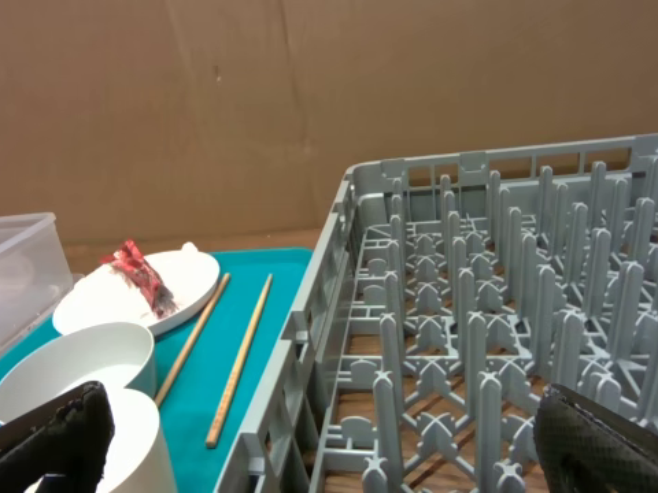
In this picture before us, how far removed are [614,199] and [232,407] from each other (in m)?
0.406

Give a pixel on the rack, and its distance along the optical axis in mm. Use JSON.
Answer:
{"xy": [544, 315], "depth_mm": 310}

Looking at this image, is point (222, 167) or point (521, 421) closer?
point (521, 421)

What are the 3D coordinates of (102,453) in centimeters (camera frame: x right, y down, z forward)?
(-4.8, 4.4, 9.2)

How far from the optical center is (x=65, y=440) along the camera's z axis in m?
0.078

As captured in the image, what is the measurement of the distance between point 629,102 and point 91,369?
64.3cm

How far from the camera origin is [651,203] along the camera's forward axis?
0.378 m

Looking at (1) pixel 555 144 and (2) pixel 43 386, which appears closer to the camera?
(2) pixel 43 386

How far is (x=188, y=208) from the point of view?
0.680 meters

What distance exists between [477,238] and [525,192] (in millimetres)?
96

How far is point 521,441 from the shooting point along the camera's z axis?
0.857 feet

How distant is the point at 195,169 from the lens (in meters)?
0.647

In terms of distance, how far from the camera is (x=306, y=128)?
0.594 meters

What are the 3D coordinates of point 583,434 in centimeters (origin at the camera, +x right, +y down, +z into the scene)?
(4.5, 3.3, 7.9)

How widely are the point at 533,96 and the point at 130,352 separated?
523mm

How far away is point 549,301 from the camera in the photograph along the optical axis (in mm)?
306

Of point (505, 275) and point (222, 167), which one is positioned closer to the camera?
point (505, 275)

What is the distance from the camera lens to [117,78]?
0.604m
